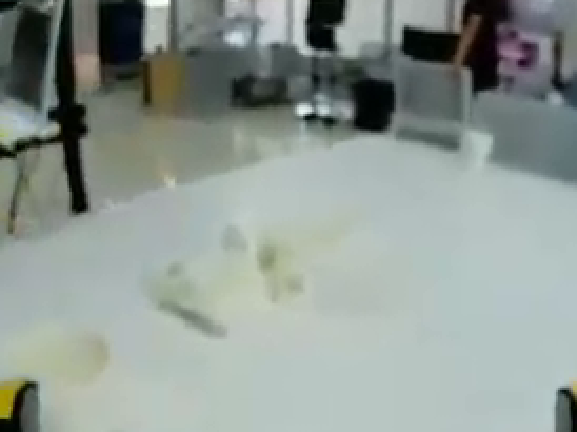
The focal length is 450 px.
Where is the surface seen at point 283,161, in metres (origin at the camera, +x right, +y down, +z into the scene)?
(-0.012, -0.122, 0.991)

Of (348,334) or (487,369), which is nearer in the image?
(487,369)

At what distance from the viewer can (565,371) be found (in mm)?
357

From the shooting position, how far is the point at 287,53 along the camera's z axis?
19.158 feet

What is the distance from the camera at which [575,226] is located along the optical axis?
26.86 inches

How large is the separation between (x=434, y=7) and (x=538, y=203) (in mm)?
5341

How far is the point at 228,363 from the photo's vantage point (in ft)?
1.28

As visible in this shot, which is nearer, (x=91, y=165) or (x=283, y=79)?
(x=91, y=165)

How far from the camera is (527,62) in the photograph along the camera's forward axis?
2.58 meters

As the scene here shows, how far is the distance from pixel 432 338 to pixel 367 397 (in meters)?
0.11

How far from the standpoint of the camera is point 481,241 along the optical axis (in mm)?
630

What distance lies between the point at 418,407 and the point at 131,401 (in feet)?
0.78

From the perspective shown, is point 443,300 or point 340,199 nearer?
point 443,300

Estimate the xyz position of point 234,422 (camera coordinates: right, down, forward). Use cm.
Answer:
(-4.2, 16.3, 32.3)

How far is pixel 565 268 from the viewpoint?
1.790 feet

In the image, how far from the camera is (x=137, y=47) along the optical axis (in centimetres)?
560.3

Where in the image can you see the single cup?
(64, 361)

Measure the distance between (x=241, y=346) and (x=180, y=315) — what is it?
0.08 meters
